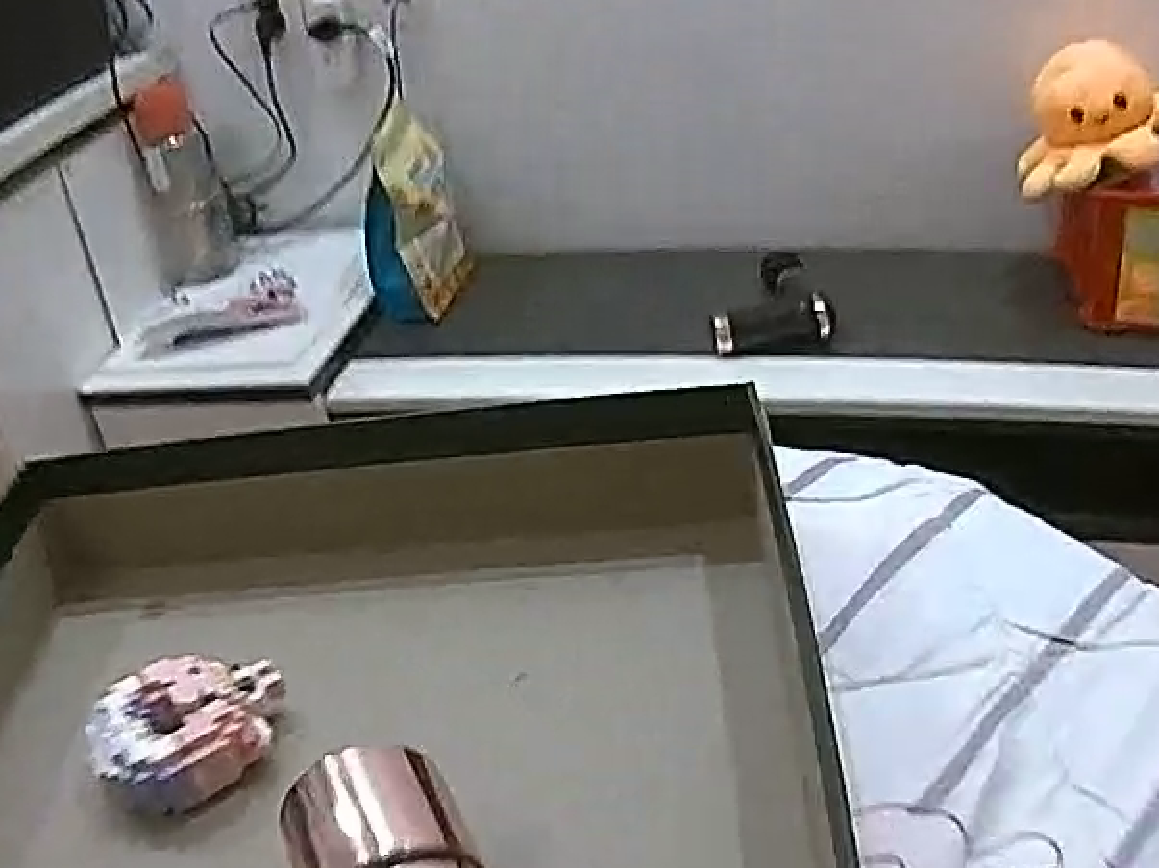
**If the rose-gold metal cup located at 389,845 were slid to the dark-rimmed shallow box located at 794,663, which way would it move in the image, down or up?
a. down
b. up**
b

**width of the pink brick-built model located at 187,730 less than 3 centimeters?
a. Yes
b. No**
b

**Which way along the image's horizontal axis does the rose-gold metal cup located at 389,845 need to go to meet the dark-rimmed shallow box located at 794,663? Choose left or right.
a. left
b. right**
b

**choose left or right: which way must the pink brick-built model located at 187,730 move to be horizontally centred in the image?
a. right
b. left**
a

